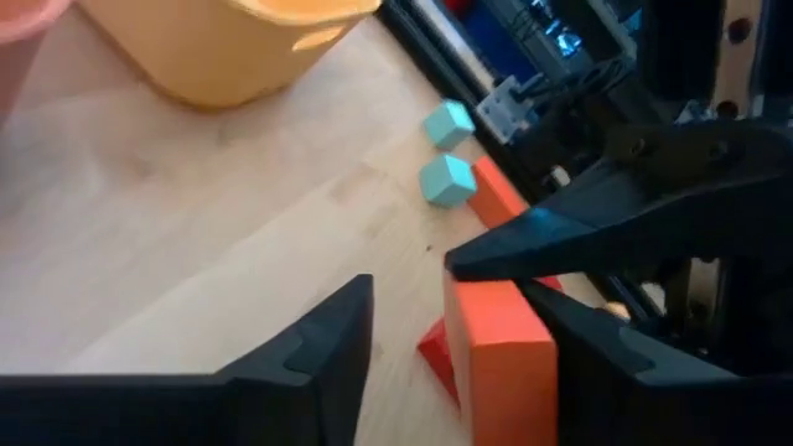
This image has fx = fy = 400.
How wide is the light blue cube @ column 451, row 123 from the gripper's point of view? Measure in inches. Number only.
2
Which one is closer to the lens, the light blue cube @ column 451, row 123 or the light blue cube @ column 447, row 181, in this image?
light blue cube @ column 447, row 181
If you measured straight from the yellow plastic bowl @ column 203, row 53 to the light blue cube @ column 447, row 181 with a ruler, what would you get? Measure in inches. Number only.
7
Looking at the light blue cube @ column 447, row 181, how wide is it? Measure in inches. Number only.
2
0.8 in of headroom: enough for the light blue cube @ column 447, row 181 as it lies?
No.
